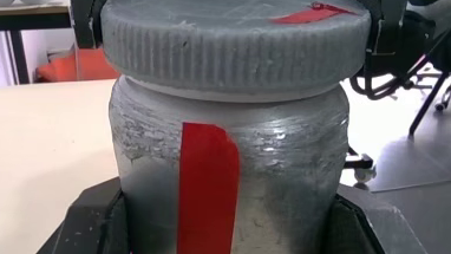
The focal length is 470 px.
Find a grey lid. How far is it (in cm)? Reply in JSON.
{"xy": [194, 38], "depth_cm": 6.5}
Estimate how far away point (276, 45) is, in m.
0.064
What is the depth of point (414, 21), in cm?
31.7
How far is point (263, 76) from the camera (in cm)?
6.6
